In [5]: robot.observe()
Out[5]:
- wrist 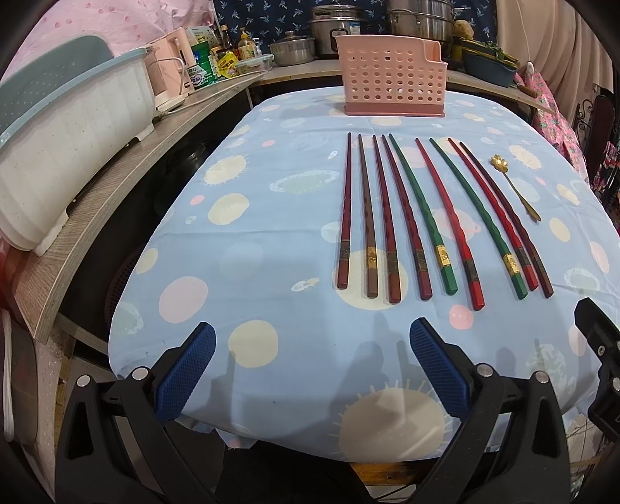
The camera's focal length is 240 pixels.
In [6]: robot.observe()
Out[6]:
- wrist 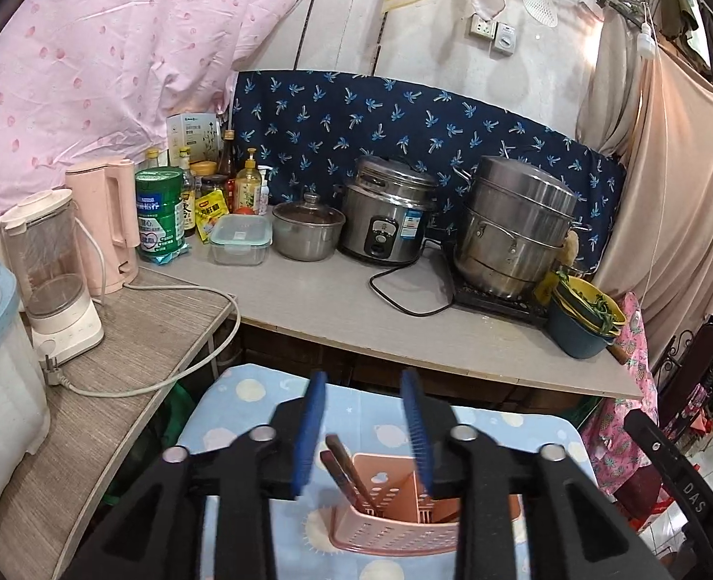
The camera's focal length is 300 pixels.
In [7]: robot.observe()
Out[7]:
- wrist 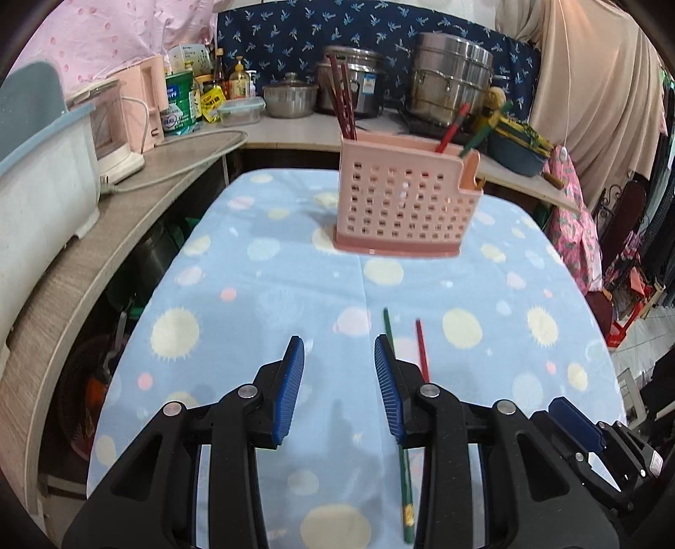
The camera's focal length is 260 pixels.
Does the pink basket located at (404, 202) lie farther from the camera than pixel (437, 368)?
Yep.

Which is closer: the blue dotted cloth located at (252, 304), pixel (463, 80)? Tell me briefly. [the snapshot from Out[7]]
Looks like the blue dotted cloth located at (252, 304).

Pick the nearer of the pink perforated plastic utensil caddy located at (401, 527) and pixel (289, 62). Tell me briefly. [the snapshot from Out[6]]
The pink perforated plastic utensil caddy located at (401, 527) is closest.

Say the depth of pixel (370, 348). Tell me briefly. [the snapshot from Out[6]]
52.1 cm or so.

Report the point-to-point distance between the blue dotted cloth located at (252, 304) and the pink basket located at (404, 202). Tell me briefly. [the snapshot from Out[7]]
Somewhere around 20.9 cm.

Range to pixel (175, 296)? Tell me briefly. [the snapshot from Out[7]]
26.9 cm from the camera.

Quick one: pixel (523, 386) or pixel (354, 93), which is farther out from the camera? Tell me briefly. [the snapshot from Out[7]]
The more distant is pixel (354, 93).

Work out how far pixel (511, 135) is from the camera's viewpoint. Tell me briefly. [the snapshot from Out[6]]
Estimated at 79.9 cm.

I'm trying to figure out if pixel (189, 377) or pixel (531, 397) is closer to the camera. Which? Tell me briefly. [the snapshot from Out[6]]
Pixel (189, 377) is nearer the lens.

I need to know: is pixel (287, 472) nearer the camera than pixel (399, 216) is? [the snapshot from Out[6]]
Yep.

